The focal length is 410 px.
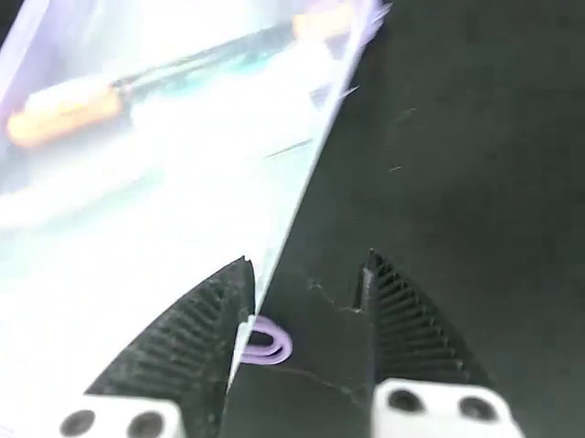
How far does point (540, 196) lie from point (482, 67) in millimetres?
80

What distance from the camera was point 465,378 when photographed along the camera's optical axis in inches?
3.46

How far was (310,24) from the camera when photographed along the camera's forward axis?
0.642ft

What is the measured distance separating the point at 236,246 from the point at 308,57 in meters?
0.102

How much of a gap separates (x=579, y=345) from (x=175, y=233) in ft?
0.864

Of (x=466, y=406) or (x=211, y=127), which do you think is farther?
(x=211, y=127)

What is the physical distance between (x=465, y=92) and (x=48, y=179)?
0.691 feet

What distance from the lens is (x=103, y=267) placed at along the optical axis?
0.729ft

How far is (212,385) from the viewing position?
0.300ft

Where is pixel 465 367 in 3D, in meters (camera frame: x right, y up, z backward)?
(0.039, -0.033, -0.090)

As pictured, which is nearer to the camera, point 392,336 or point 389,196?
point 392,336

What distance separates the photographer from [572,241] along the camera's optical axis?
23.9 cm

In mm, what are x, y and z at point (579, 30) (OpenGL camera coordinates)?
(140, 88, -197)

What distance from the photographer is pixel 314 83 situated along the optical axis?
20.5 centimetres

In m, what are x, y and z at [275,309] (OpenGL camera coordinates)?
(-0.007, -0.059, -0.255)

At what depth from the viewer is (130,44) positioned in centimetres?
19.2

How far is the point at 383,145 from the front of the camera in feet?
0.709

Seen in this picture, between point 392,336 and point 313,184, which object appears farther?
point 313,184

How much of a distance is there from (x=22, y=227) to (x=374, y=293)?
20.3 cm

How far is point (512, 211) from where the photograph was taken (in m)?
0.232

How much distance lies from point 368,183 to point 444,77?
2.51 inches
